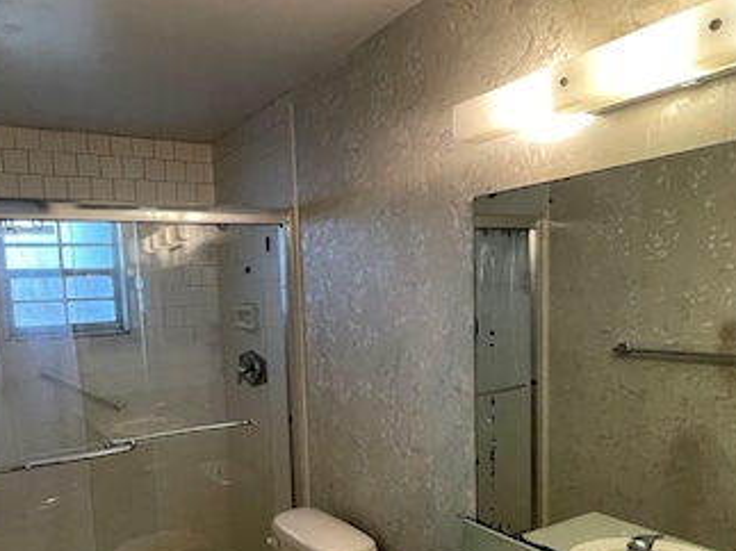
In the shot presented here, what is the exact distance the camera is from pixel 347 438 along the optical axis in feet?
6.62

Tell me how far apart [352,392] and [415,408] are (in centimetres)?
34

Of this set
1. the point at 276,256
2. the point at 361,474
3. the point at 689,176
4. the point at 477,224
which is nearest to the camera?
the point at 689,176

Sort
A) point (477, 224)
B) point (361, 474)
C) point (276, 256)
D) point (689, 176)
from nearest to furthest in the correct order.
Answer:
point (689, 176) → point (477, 224) → point (361, 474) → point (276, 256)

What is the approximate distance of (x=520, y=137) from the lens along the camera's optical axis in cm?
148

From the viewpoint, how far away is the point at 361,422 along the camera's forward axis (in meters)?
1.95

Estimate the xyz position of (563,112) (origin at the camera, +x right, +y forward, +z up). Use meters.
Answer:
(0.38, 1.31, 0.31)

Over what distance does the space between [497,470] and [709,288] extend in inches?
25.9

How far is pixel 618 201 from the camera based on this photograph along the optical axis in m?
1.29

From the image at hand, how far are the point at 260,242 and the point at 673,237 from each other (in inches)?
63.1

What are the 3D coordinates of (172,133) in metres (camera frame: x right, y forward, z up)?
(-0.97, 2.79, 0.66)

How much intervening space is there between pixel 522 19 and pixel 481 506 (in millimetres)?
1191

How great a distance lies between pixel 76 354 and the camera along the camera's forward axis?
2.26m

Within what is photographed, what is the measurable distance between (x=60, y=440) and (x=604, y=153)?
7.04 feet

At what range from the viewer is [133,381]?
242 cm

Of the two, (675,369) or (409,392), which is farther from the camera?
(409,392)

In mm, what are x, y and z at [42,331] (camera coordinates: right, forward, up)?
(-1330, 2159, -233)

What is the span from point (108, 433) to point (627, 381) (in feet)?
6.61

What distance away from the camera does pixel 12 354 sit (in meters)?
2.07

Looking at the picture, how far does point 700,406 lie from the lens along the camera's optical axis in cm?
115

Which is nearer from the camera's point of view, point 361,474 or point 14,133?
point 361,474

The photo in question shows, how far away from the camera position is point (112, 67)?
1952 mm

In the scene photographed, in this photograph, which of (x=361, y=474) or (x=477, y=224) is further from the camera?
(x=361, y=474)
